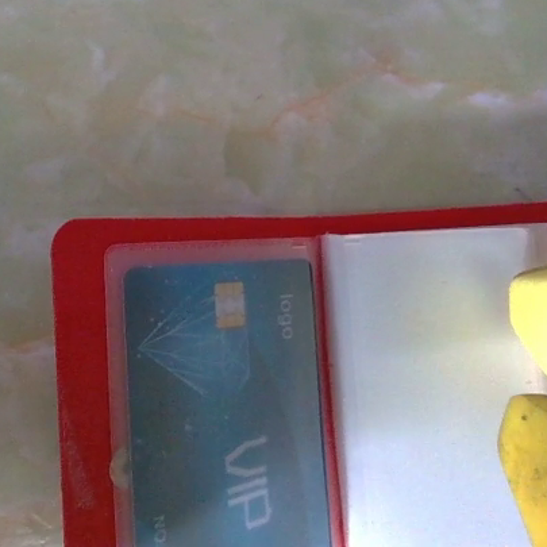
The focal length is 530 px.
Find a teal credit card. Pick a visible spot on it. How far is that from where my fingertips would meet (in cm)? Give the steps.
Where the fingertips would meet: at (235, 388), depth ≈ 9.5 cm
Teal credit card: at (227, 449), depth ≈ 12.9 cm
Ahead = object depth - fingertip depth = 12.9 - 9.5 = 3.4 cm
Right of the fingertips ≈ -0.2 cm
Down from the fingertips ≈ 2.6 cm
Distance = √(ahead² + right² + down²) = √(3.4² + (-0.2)² + 2.6²) = 4.3 cm
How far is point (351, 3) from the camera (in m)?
0.167
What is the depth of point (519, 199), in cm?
17.0
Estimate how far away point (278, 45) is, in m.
0.161
